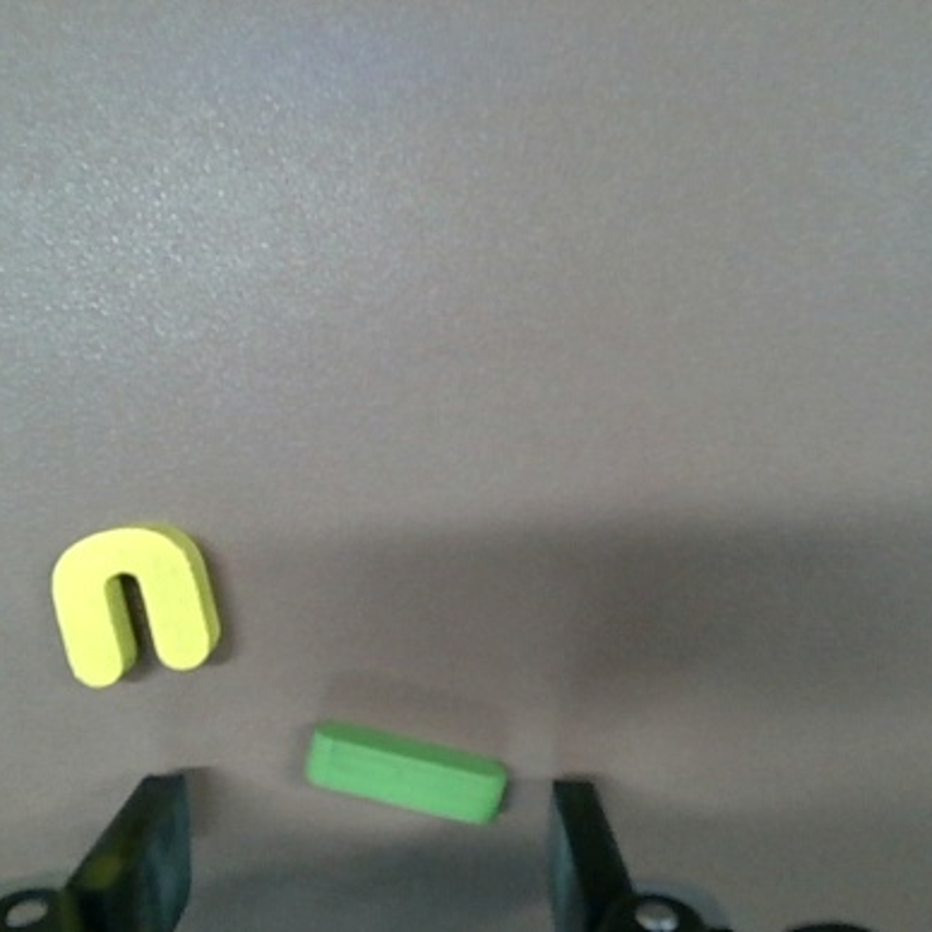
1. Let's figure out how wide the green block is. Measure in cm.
It measures about 1.0 centimetres.
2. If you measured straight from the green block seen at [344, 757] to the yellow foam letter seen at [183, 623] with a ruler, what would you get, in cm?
~3.3 centimetres
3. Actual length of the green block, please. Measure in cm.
My estimate is 3.2 centimetres.
